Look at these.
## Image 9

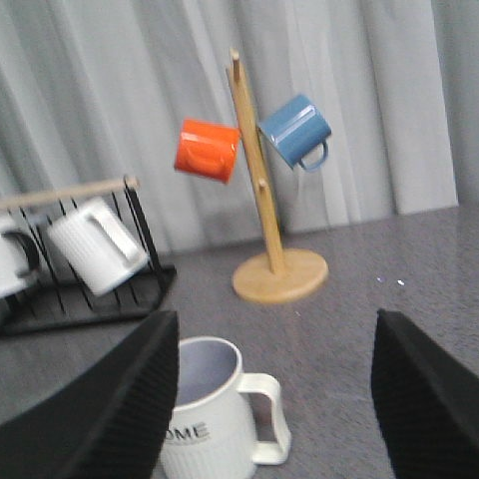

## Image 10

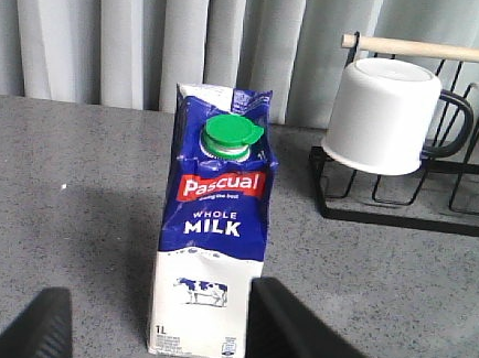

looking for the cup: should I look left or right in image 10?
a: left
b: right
b

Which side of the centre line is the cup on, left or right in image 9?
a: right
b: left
b

